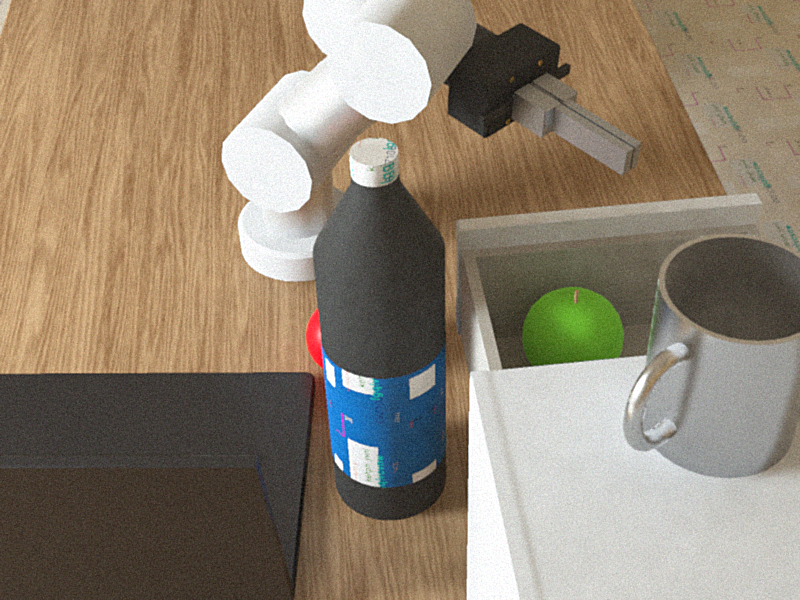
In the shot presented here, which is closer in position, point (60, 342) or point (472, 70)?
point (472, 70)

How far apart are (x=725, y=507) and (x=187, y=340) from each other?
578mm

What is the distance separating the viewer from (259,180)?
1076 millimetres

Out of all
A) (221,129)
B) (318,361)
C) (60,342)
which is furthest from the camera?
(221,129)

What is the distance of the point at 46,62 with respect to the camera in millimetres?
1443

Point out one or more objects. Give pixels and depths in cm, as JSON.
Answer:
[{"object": "bottle", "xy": [383, 340], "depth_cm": 80.1}]

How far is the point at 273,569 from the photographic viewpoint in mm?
821

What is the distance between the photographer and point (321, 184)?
1.103 m

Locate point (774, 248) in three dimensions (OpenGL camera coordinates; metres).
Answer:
(0.196, 0.027, -0.639)

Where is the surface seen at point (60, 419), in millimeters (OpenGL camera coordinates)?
(-279, -98, -1000)

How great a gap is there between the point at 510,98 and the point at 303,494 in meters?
0.362

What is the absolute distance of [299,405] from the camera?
100.4 centimetres

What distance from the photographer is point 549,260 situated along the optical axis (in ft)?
2.780

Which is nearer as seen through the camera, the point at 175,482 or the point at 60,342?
the point at 175,482

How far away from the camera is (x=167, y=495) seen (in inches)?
28.83

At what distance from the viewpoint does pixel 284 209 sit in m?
1.086

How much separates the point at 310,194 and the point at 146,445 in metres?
0.258

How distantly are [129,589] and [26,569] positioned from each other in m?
0.072
